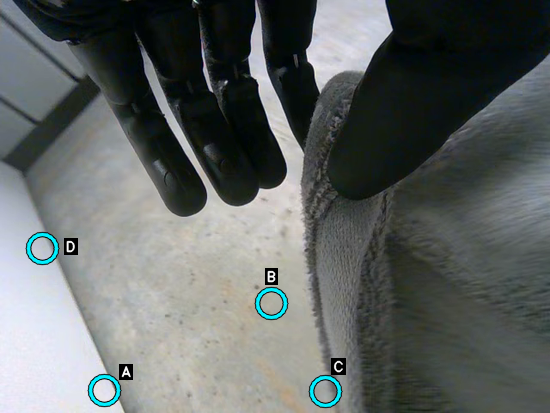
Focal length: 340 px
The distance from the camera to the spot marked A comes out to 56.9 cm.
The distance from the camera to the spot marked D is 81.2 cm.
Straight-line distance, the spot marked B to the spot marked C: 15.0 cm.
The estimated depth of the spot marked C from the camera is 44.5 cm.
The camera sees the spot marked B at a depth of 53.8 cm.
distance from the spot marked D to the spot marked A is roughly 42.5 cm
